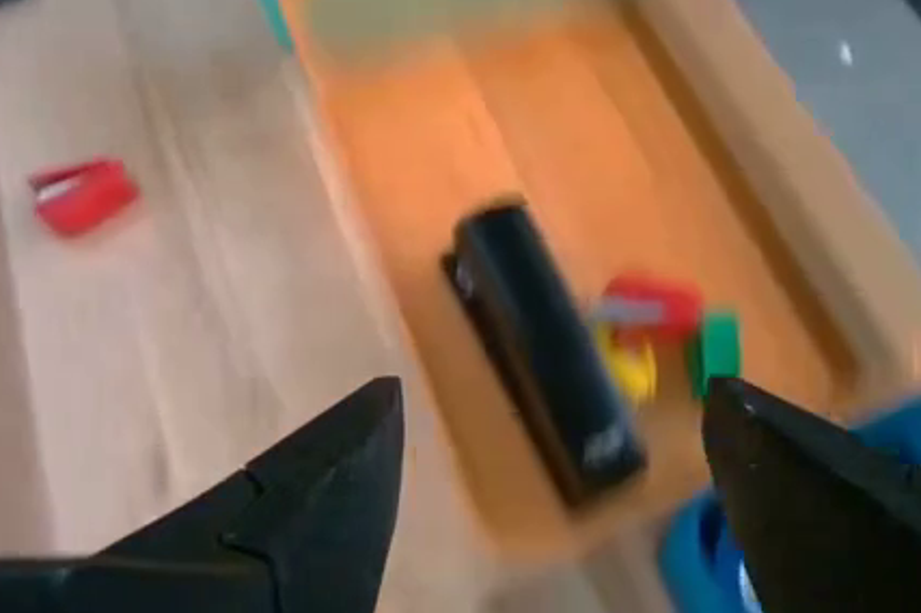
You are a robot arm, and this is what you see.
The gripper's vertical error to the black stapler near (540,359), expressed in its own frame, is 2.3 inches down.
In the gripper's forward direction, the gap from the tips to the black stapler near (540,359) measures 5.2 inches.
